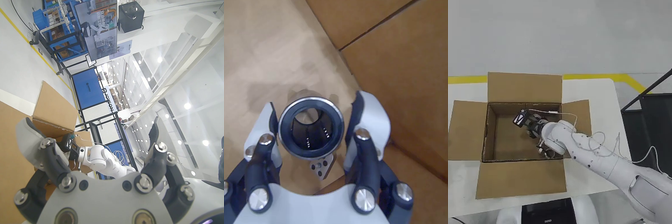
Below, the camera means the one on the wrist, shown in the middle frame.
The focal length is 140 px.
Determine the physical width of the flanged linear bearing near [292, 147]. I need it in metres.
0.049 metres
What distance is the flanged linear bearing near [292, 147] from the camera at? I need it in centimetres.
10.5 centimetres
